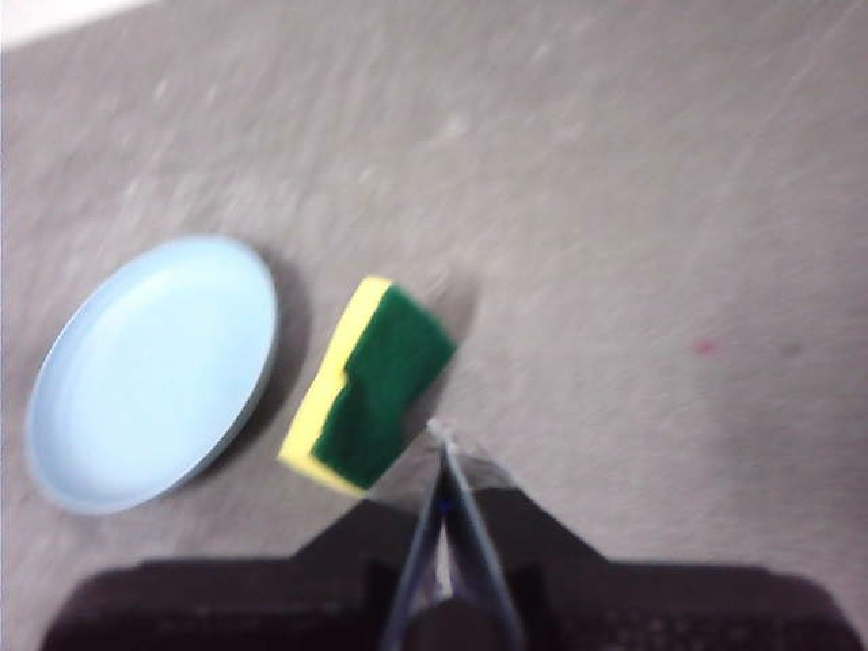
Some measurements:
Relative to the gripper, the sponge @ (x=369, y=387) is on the left.
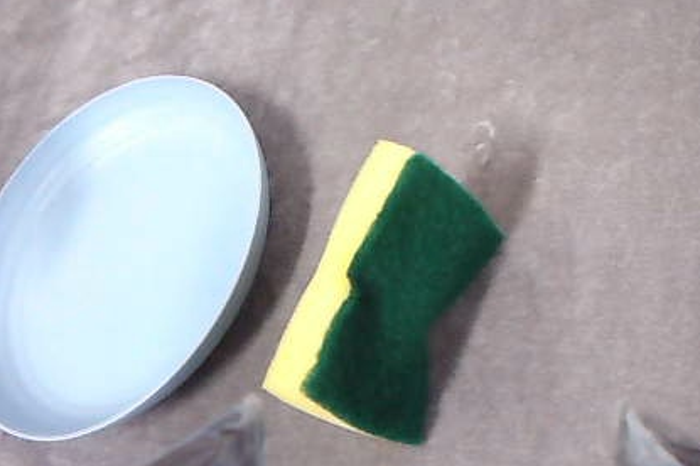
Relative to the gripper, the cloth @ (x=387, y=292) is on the left.
